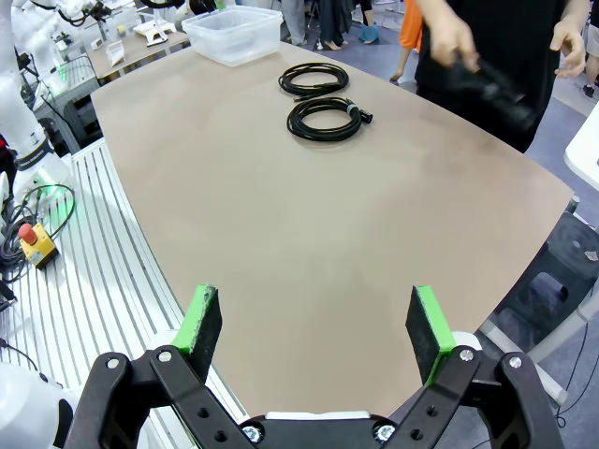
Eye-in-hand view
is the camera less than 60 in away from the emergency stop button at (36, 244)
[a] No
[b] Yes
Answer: b
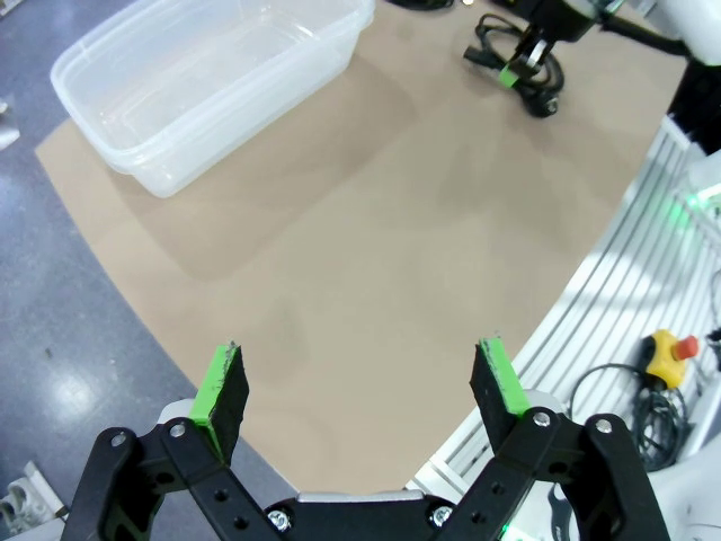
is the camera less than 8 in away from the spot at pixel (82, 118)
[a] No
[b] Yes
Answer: a
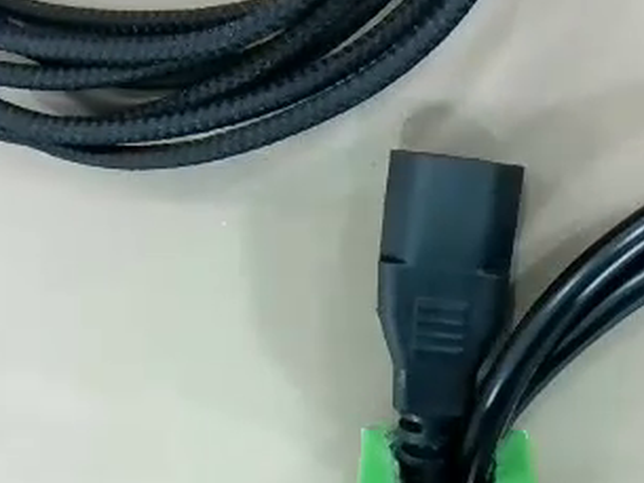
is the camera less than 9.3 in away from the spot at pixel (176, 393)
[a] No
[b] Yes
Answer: b
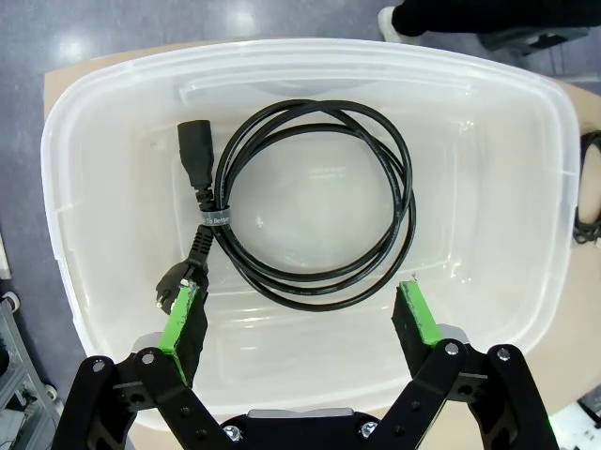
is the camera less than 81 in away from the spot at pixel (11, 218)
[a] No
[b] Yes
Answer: b
